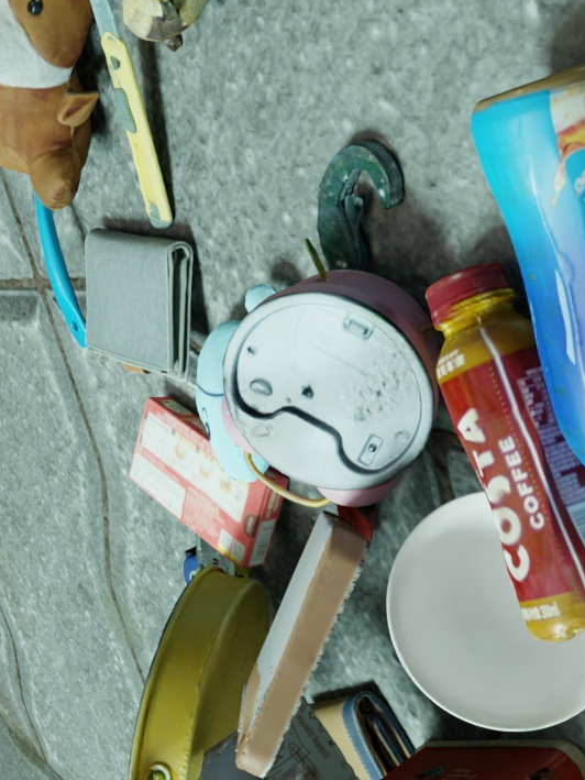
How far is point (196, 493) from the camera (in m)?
0.776
